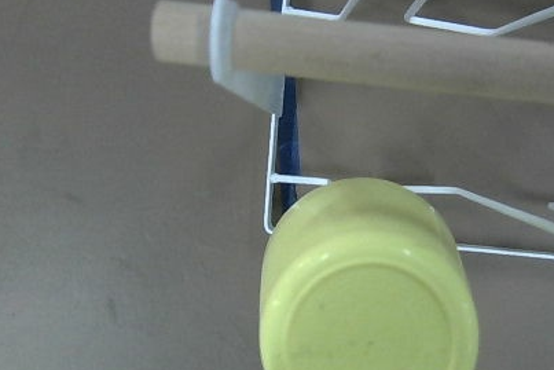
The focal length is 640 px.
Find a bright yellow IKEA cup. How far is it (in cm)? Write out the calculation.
Position in the image: (369, 319)
Opposite edges: (260, 312), (474, 312)
Size in pixels = 474 - 260 = 214 px
True size ≈ 5.6 cm
Depth = focal length * true size / size in pixels = 640 * 5.6 / 214 = 16.7 cm
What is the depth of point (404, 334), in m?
0.162
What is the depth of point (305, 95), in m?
0.312
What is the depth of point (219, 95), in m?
0.312
